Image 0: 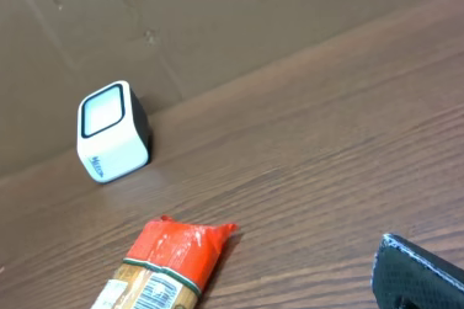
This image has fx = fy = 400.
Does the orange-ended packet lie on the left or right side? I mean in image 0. left
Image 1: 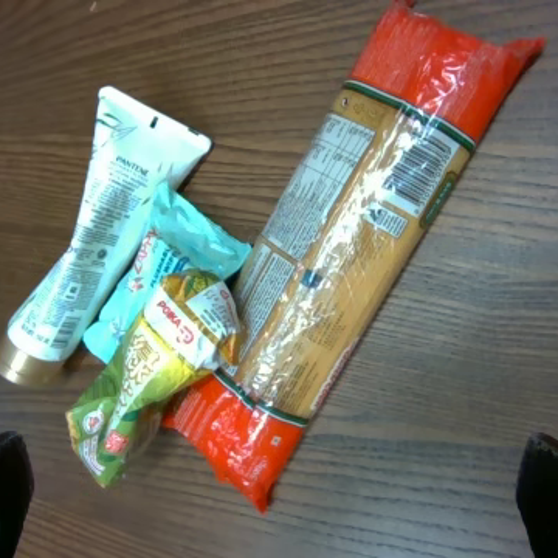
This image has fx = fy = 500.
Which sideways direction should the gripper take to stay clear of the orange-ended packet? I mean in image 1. left
